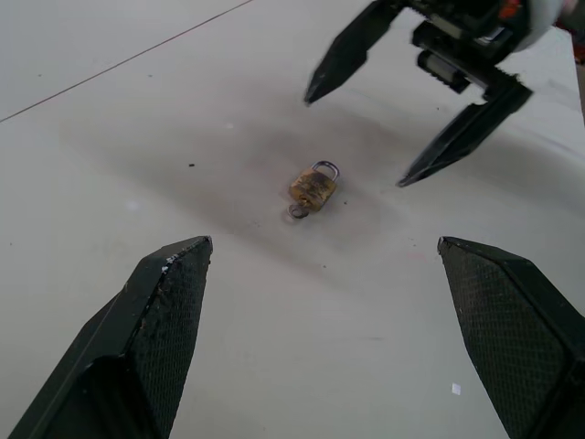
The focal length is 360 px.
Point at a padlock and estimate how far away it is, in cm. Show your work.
Position in the image: (313, 187)
Opposite edges: (299, 177), (326, 202)
Span in pixels = √((326 − 299)² + (202 − 177)²) = 37 px
Physical span ≈ 2.2 cm
Distance = focal length × physical span / span in pixels = 360 × 2.2 / 37 = 21.4 cm
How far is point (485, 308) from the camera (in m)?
0.079
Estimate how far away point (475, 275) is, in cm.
8.3
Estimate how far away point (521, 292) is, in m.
0.068
